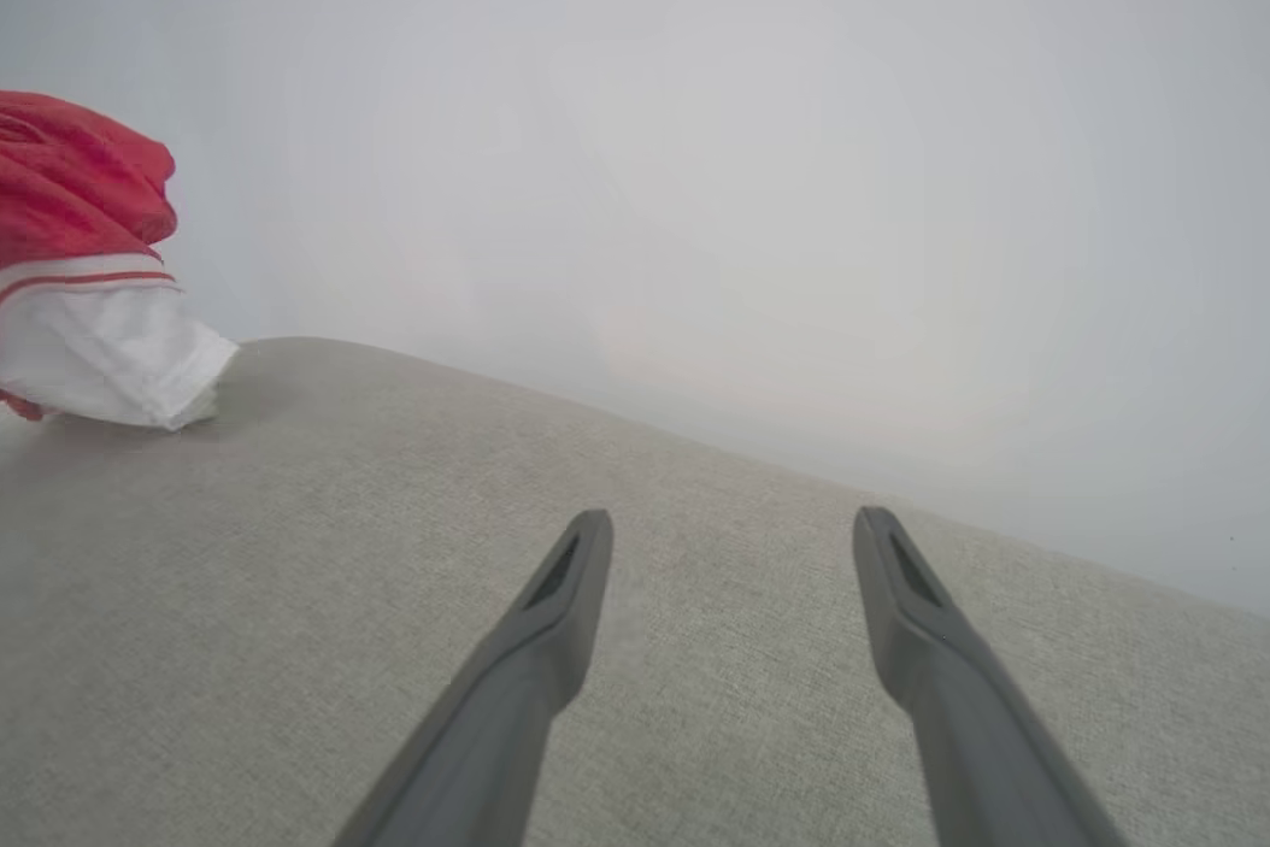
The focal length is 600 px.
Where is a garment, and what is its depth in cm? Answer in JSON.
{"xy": [59, 290], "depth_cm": 31.2}
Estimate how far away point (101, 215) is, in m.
0.321
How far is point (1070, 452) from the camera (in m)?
0.422
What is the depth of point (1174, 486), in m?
0.401
